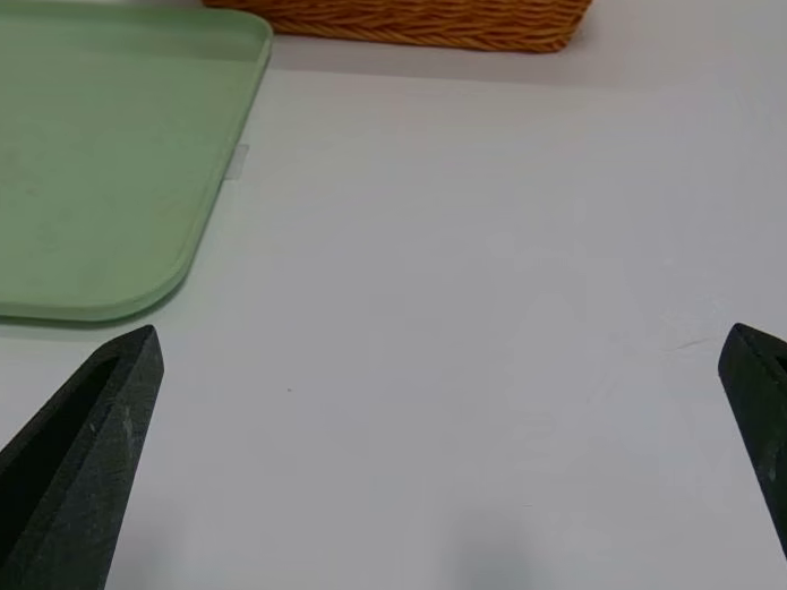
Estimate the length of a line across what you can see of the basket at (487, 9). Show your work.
Physical span: about 20.4 cm
Edge pixels: (239, 10), (586, 10)
Apparent span = 586 - 239 = 347 px
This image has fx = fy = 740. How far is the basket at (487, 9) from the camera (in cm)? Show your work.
Distance = focal length * physical span / apparent span = 740 * 20.4 / 347 = 43.5 cm
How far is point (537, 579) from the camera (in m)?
0.21
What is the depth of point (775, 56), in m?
0.46
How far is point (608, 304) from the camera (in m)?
0.29
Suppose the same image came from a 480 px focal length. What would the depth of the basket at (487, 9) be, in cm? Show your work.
Distance = focal length * physical span / apparent span = 480 * 20.4 / 347 = 28.2 cm
